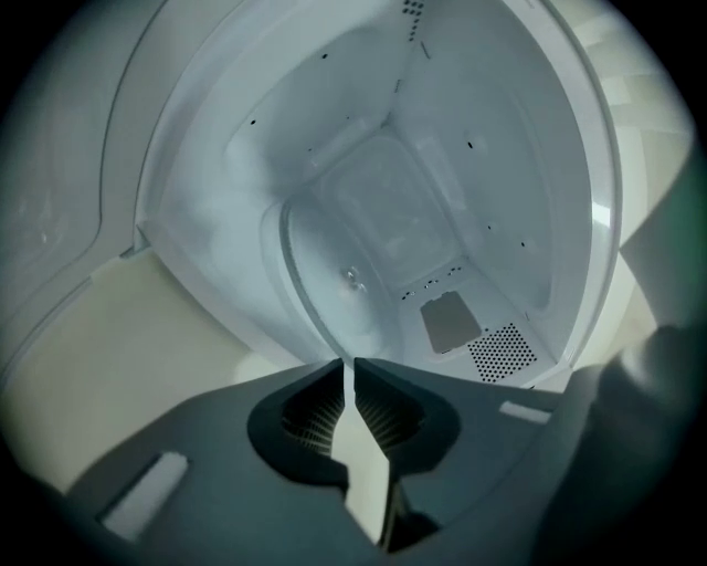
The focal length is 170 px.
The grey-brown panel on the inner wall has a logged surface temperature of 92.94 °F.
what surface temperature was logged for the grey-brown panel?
The grey-brown panel's logged surface temperature is 92.94 °F.

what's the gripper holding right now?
Nothing

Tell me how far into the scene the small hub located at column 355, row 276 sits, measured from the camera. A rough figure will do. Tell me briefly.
The small hub located at column 355, row 276 is at a depth of 0.24 meters.

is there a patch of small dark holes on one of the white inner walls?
Yes, there is

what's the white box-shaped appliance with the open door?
A microwave oven

